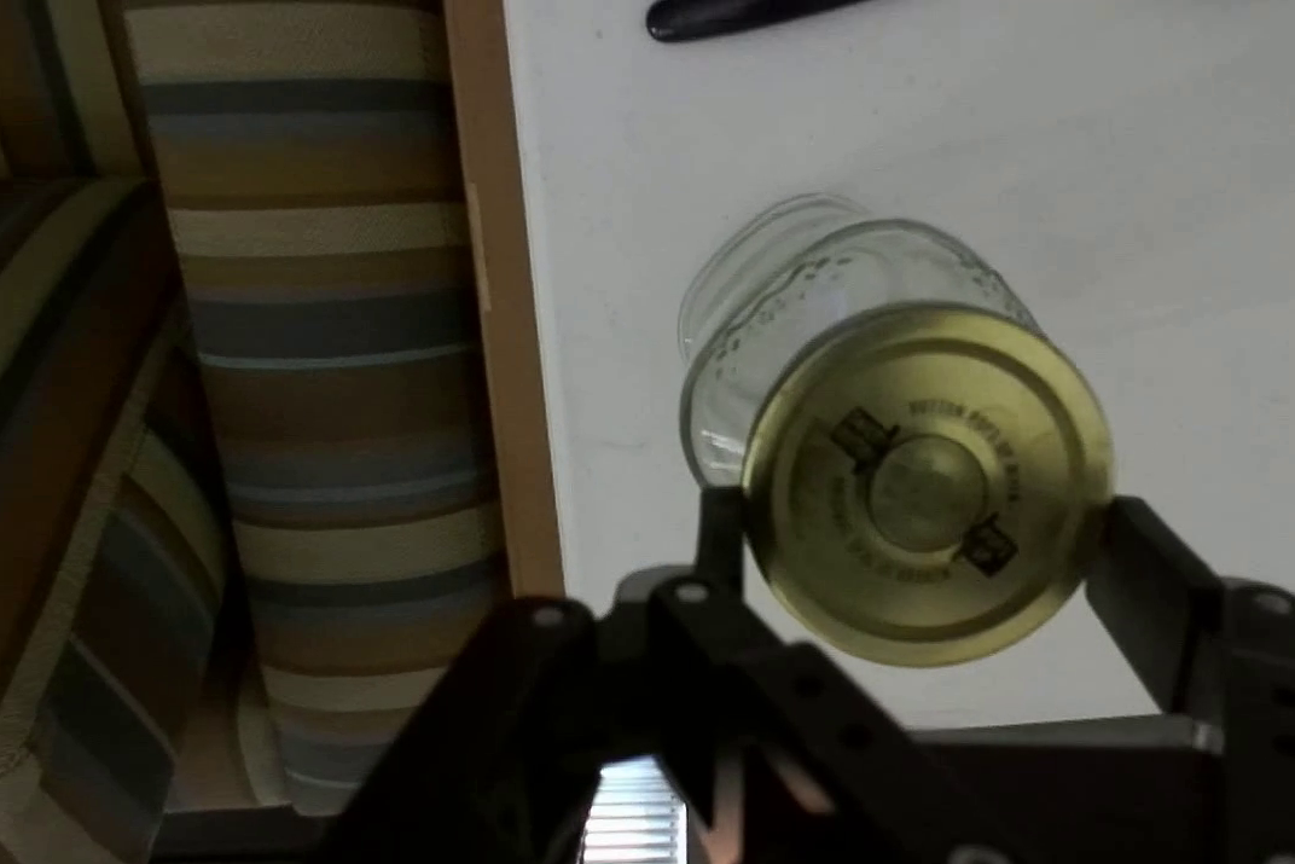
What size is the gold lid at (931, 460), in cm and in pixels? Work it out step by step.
Actual size ≈ 6.5 cm
Edges: (862, 657), (985, 312)
Size in the image = √((985 - 862)² + (657 - 312)²) = 366 px
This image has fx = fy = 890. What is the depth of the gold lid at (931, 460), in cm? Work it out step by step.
Distance from the camera = focal length · actual size / size in the image = 890 · 6.5 / 366 = 15.8 cm
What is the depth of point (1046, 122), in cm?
30.7
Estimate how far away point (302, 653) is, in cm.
40.5
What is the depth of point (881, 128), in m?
0.30
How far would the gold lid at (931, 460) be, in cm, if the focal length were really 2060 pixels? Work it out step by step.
Distance from the camera = focal length · actual size / size in the image = 2060 · 6.5 / 366 = 36.6 cm
